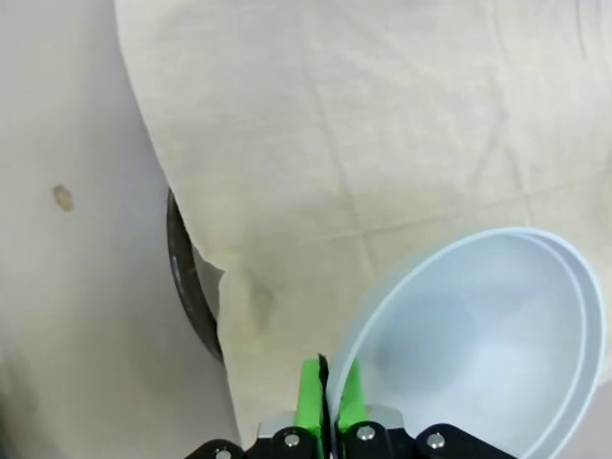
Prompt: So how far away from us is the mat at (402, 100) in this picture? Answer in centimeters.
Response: 26.0 cm

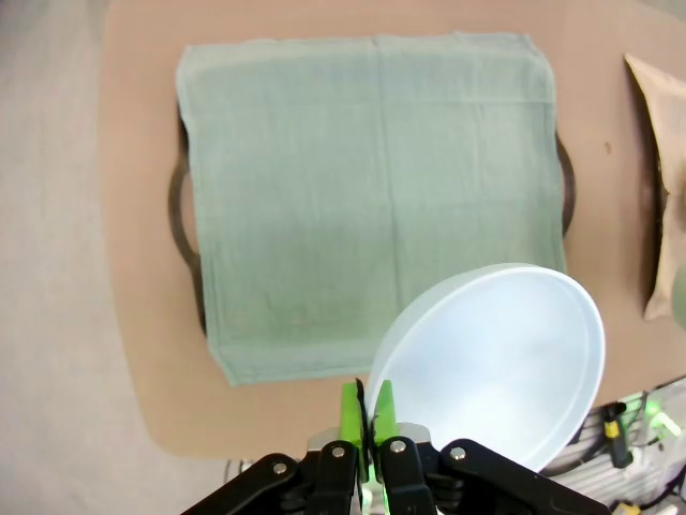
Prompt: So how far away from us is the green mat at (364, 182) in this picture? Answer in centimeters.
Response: 38.2 cm

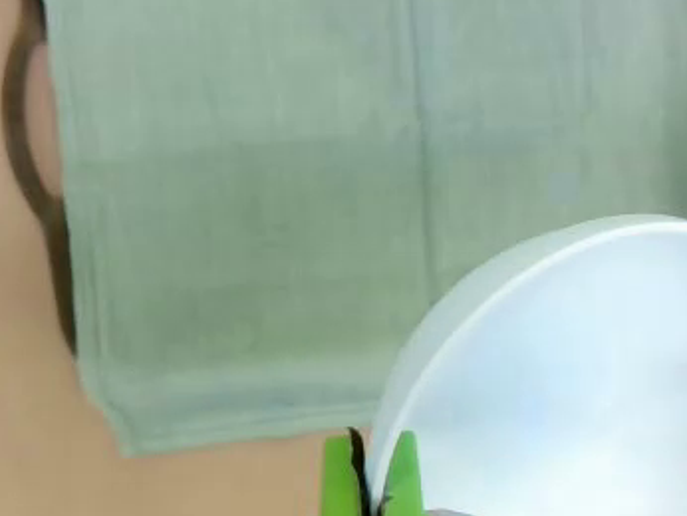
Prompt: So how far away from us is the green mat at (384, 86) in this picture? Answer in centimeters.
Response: 38.3 cm

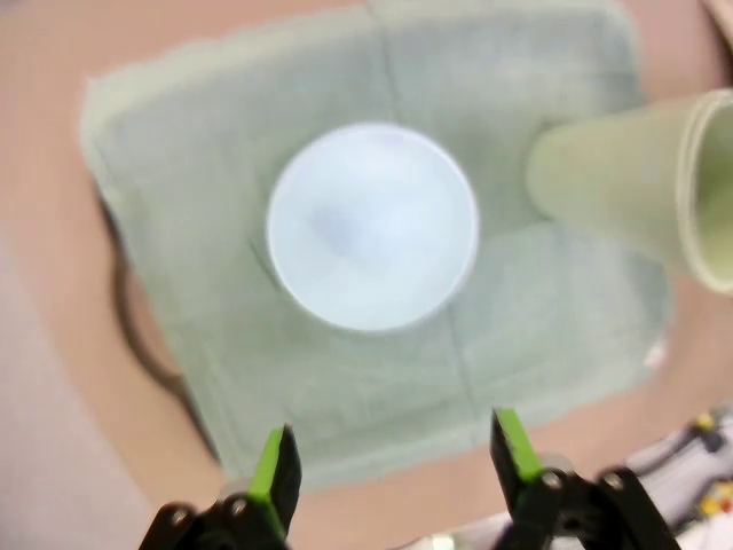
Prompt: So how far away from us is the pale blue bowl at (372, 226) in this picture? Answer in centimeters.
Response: 24.5 cm

